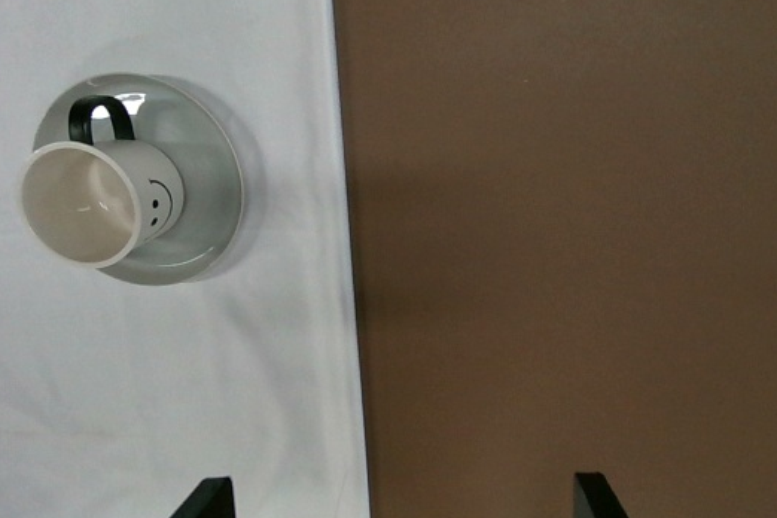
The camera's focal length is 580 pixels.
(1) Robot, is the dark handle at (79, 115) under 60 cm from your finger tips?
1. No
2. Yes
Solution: 2. Yes
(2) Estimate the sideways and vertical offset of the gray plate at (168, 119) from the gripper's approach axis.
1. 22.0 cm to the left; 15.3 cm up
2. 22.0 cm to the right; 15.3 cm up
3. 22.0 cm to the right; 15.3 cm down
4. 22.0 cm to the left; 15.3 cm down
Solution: 1. 22.0 cm to the left; 15.3 cm up
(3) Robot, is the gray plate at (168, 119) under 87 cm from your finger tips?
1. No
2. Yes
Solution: 2. Yes
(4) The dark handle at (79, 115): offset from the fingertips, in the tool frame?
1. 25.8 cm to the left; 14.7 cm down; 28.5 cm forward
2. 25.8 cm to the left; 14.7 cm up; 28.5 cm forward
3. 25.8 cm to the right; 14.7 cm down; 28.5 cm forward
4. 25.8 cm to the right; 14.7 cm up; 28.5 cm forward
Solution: 2. 25.8 cm to the left; 14.7 cm up; 28.5 cm forward
